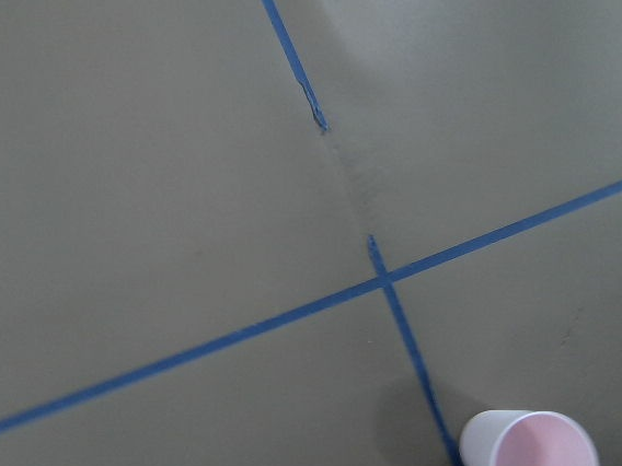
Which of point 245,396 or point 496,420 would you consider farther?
point 245,396

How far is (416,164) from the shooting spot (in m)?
0.473

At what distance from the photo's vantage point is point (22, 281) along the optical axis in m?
0.418

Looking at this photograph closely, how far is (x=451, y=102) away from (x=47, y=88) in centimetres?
37.1

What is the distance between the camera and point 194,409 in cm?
41.0

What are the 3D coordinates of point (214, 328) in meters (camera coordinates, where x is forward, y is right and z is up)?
(0.425, -0.081, -0.080)

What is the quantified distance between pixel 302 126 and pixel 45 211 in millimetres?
235

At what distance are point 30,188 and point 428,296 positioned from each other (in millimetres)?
357

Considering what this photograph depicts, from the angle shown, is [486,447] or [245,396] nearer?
[486,447]

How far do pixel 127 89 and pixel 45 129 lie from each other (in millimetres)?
79

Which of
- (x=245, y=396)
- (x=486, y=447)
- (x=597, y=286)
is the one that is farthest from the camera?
(x=597, y=286)

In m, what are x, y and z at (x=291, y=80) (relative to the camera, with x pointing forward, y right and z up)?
(0.478, -0.018, 0.143)

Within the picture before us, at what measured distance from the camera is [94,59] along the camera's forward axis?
46.4 cm

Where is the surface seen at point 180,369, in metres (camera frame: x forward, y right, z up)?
(0.416, -0.107, -0.112)

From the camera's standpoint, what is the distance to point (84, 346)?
412 mm

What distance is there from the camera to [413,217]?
1.515ft

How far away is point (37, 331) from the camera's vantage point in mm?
411

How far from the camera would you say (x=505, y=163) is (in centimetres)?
48.1

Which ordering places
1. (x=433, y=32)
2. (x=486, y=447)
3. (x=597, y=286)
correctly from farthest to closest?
(x=433, y=32), (x=597, y=286), (x=486, y=447)

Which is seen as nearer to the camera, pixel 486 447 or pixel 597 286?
pixel 486 447

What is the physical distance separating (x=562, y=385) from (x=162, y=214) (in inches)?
14.88

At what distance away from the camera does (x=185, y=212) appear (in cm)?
44.3

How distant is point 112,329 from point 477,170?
1.158 feet
